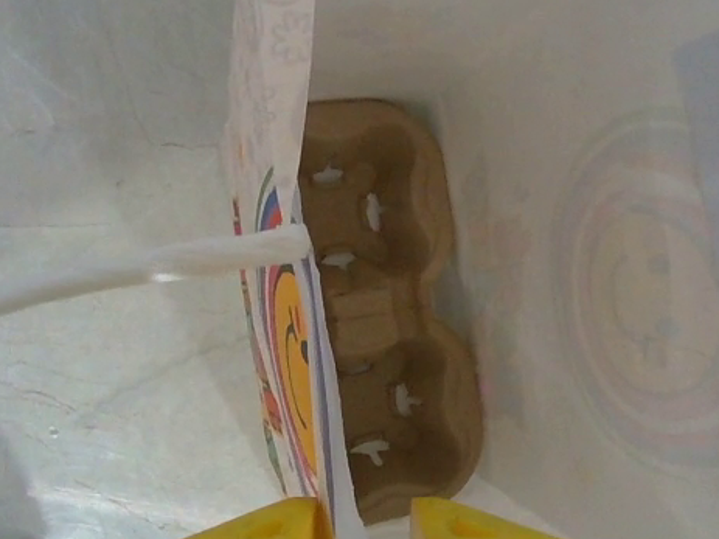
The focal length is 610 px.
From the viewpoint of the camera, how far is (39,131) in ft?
1.042

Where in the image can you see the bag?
(281, 165)

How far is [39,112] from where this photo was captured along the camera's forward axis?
31.8 cm

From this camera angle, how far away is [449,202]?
337mm

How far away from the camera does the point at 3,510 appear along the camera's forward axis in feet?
1.010

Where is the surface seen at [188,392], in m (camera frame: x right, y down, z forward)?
(-0.094, 0.068, 0.333)

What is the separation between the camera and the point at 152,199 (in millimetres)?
331

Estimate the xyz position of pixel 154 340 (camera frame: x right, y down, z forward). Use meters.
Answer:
(-0.111, 0.039, 0.329)

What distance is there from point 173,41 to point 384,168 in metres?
0.134

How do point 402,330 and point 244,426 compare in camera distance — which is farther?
point 244,426

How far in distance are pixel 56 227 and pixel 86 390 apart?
87mm

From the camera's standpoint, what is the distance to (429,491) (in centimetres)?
31.2

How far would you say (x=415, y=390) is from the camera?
34.1cm

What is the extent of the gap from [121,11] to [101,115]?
0.186ft

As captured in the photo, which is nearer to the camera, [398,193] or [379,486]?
[379,486]

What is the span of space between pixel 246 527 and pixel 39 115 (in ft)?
1.000

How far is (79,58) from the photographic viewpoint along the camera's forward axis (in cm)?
32.3
